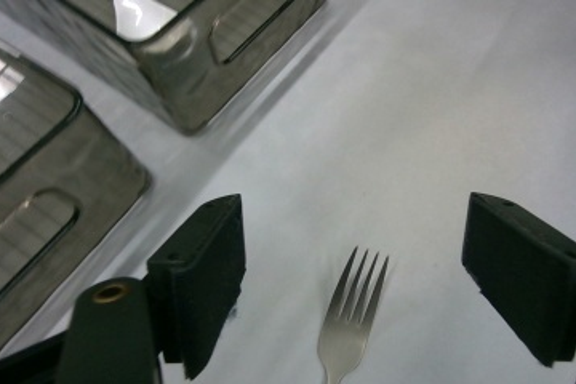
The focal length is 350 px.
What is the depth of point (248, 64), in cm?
21.1
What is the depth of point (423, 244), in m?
0.197
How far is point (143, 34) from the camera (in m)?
0.209
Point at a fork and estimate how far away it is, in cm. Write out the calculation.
Position in the image: (352, 319)
Opposite edges: (327, 310), (372, 324)
Apparent span = √((372 - 327)² + (324 - 310)²) = 47 px
Physical span ≈ 2.4 cm
Distance = focal length × physical span / apparent span = 350 × 2.4 / 47 = 17.9 cm
